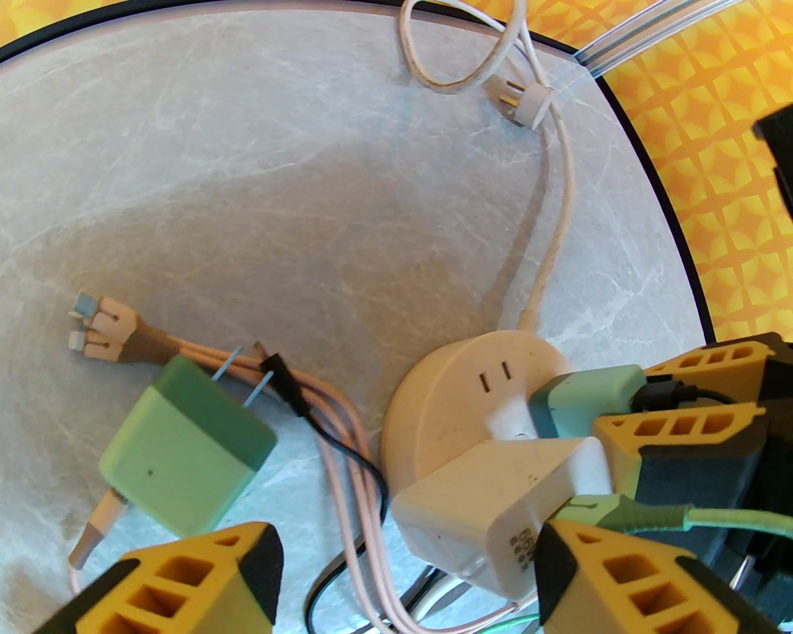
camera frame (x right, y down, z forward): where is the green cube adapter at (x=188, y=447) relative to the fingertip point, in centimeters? [-5.4, -1.3, 1.1]
